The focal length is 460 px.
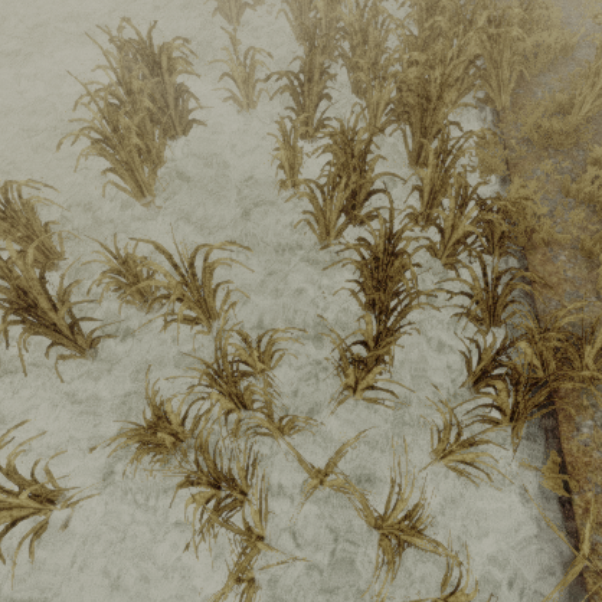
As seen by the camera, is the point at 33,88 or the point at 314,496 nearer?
the point at 314,496

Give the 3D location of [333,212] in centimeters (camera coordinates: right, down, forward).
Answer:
(39, -103, 516)

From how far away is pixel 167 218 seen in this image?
20.4 feet

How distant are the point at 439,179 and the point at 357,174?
3.27 feet

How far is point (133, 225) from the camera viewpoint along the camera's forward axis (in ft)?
20.3

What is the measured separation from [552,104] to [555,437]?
15.3 ft

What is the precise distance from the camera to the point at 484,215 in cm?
458

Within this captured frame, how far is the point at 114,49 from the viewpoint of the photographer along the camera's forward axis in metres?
7.83

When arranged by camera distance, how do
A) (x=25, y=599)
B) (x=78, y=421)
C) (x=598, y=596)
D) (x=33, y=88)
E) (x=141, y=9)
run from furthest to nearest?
(x=141, y=9) > (x=33, y=88) > (x=78, y=421) > (x=25, y=599) > (x=598, y=596)

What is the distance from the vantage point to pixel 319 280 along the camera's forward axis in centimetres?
571

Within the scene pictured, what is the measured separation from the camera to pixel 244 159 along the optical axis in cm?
663

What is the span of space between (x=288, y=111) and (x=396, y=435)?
5.02m

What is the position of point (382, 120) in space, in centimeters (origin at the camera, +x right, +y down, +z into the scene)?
(129, -284, 688)

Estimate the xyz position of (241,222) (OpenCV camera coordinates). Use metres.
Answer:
(-0.77, -1.07, 6.14)

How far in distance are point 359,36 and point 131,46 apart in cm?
283

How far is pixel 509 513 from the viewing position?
4451mm

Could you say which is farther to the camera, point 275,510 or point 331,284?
point 331,284

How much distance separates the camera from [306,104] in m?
5.83

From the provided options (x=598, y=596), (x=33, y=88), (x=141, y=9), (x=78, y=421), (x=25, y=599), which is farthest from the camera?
(x=141, y=9)

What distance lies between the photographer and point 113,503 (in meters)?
4.75

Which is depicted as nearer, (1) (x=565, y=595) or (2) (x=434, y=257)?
(1) (x=565, y=595)

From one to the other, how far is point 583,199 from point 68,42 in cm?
860

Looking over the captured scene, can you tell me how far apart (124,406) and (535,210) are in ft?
17.4
